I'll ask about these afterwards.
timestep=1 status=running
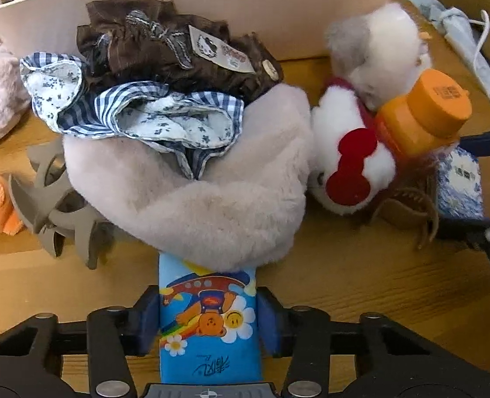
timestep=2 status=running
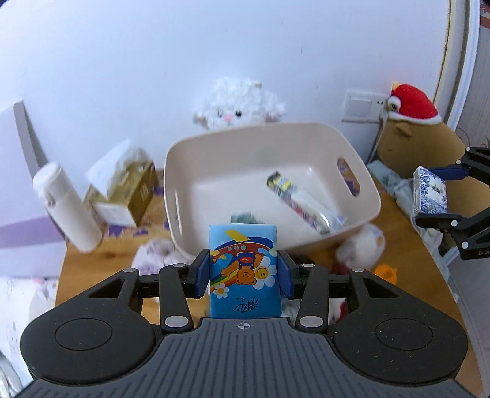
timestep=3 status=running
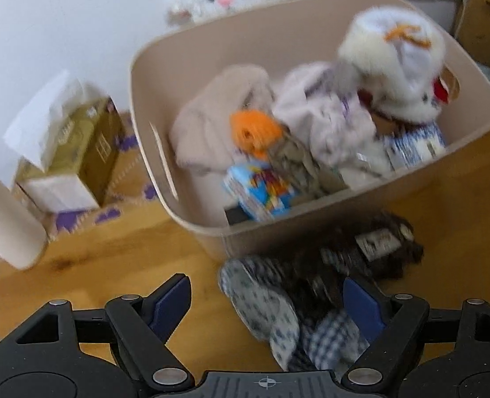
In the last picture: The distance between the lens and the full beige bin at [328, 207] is 204 millimetres.
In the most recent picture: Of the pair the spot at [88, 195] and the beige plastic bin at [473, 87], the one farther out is the spot at [88, 195].
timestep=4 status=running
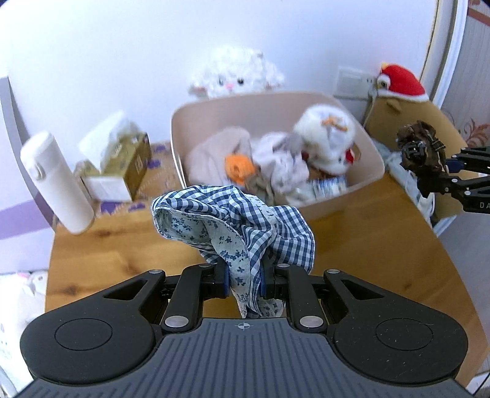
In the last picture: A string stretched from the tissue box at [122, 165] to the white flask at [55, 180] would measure 129 millimetres.
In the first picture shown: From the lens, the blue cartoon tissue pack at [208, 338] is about 118 millimetres away.
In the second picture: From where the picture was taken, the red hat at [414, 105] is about 388 millimetres away.
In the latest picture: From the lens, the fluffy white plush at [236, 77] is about 352 millimetres away.
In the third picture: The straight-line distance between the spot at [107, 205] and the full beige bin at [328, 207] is 256 millimetres.
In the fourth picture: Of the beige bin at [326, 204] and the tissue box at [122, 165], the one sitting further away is the tissue box.
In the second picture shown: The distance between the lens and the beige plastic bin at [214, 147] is 376 millimetres.
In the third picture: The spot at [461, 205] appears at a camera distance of 276 millimetres.
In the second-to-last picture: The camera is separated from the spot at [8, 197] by 275 millimetres.
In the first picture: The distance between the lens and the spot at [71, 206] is 150 millimetres.
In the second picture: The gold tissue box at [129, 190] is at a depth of 394 millimetres.
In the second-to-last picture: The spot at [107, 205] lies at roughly 352 millimetres from the camera.
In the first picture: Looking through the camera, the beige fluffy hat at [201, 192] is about 135 millimetres away.
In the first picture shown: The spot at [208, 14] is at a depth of 167 millimetres.
